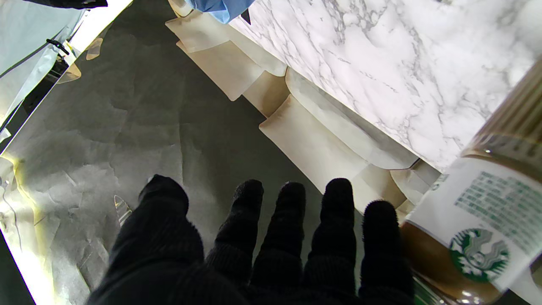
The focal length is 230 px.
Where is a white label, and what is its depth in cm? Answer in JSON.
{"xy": [479, 210], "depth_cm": 8.9}
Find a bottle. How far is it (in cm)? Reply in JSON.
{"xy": [471, 229], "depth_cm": 8.9}
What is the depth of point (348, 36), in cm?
26.1
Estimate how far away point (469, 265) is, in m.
0.088
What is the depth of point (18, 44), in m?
1.056
